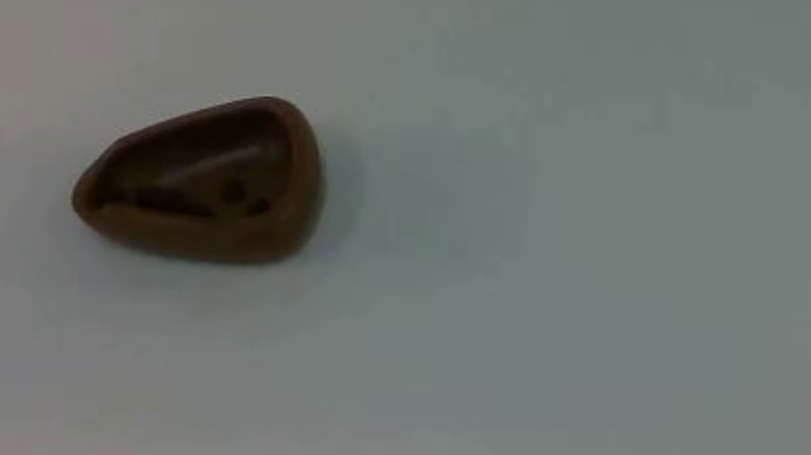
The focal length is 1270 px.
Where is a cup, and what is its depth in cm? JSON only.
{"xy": [202, 179], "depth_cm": 50.8}
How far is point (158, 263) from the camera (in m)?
0.496
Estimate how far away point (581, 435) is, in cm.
44.0
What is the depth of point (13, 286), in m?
0.492
